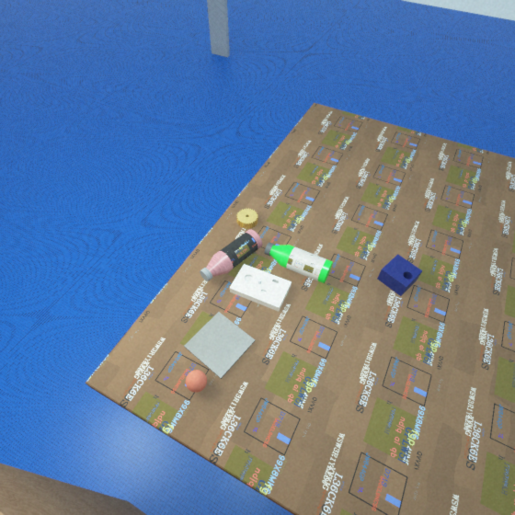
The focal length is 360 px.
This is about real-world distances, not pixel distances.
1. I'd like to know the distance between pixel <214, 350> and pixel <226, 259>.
About 20 cm.
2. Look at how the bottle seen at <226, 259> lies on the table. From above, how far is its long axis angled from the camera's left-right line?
About 45°.
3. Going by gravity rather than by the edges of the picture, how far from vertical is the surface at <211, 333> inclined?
About 90°.
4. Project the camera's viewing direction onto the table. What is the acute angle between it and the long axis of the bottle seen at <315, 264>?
About 64°.
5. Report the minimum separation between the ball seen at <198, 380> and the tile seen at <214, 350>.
About 2 cm.
